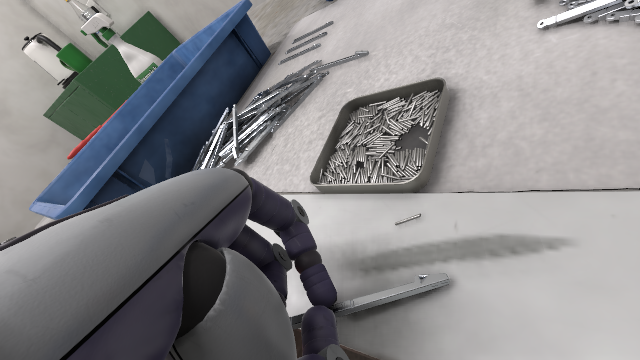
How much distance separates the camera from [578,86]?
0.183 meters

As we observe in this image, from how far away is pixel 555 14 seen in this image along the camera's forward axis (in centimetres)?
22.8

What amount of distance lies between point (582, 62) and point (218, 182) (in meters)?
0.230

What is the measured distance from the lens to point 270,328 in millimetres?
82

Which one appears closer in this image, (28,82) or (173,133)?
(173,133)

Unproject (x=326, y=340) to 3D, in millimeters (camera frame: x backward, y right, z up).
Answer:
(-133, 3, -70)

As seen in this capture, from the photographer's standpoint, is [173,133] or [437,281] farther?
[173,133]

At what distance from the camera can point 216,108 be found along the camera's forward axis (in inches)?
19.89

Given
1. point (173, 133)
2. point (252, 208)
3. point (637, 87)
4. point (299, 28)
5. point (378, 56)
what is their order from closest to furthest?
point (252, 208), point (637, 87), point (378, 56), point (173, 133), point (299, 28)

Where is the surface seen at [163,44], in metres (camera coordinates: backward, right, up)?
(-1.359, -0.698, 0.605)

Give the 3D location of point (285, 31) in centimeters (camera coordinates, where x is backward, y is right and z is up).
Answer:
(-64.5, -7.3, 31.4)

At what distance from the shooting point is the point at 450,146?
211 millimetres

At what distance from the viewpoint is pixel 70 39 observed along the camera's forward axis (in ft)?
5.606

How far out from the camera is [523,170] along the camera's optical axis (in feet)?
0.563

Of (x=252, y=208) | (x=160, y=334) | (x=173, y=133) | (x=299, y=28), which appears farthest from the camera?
(x=299, y=28)

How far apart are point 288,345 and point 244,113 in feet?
1.204

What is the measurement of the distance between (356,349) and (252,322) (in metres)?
0.106

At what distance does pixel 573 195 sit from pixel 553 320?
0.199 ft

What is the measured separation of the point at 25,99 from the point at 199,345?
2.143 meters

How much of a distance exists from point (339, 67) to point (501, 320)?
33.1 cm

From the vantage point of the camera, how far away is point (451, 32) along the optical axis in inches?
11.50

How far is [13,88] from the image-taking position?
1526mm

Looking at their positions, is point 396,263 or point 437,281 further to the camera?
point 396,263
